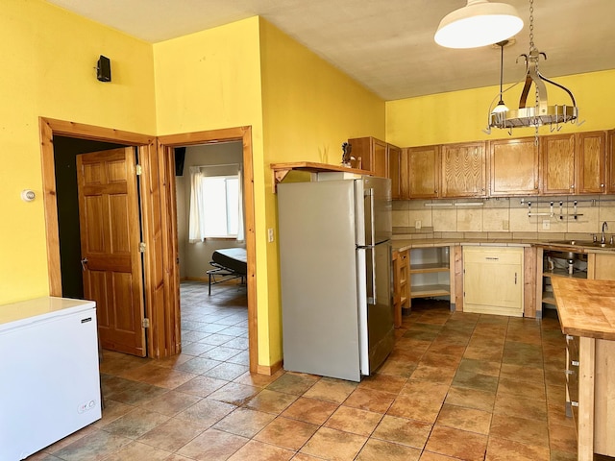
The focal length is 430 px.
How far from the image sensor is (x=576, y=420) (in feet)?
7.68

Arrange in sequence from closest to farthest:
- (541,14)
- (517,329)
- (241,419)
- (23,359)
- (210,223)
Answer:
(23,359)
(241,419)
(541,14)
(517,329)
(210,223)

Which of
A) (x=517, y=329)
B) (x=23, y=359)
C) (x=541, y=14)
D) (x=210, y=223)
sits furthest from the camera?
(x=210, y=223)

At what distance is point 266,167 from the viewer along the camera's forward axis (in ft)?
11.2

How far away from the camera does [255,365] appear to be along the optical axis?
11.7 ft

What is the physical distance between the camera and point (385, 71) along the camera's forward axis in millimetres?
4738

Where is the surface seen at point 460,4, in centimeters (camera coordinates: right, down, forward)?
(112, -166, 313)

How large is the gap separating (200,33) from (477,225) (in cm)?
410

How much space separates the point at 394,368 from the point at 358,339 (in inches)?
22.7

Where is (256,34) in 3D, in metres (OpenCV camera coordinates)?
(-0.40, -1.52, 3.31)

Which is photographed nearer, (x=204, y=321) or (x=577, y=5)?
(x=577, y=5)

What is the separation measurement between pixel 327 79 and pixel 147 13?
1882 millimetres

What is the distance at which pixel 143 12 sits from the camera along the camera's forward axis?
10.3 feet

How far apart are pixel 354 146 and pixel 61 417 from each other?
149 inches

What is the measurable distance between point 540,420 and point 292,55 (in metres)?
3.35

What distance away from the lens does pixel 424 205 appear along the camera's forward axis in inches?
234

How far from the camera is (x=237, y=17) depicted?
3305 millimetres

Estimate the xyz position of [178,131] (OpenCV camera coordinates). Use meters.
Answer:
(-1.13, -0.87, 3.72)

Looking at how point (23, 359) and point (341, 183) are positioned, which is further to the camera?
point (341, 183)

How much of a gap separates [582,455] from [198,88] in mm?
3568

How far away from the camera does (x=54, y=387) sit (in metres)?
2.53

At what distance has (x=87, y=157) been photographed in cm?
413

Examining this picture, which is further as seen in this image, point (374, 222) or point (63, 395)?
point (374, 222)
